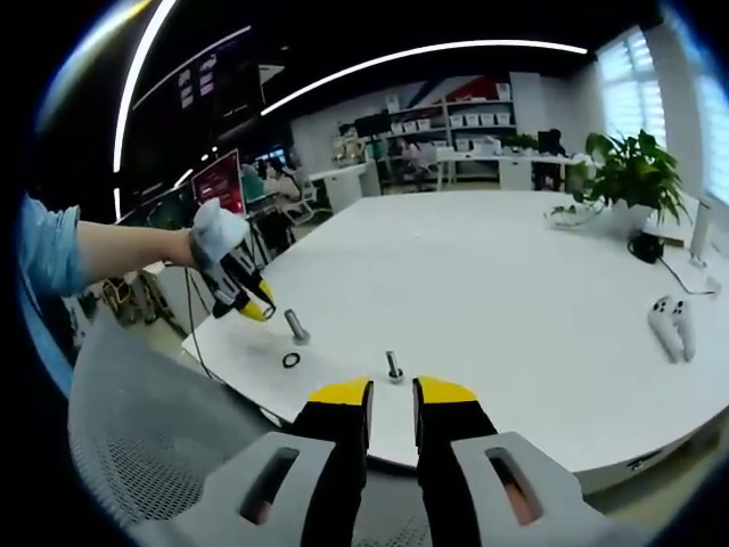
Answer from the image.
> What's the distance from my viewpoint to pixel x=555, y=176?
119.4 inches.
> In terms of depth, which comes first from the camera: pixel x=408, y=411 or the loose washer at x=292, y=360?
Pixel x=408, y=411.
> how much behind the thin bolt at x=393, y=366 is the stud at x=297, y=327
4.3 inches.
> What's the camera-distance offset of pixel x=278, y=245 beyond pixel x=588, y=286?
95.7 inches.
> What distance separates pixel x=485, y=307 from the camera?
16.0 inches.
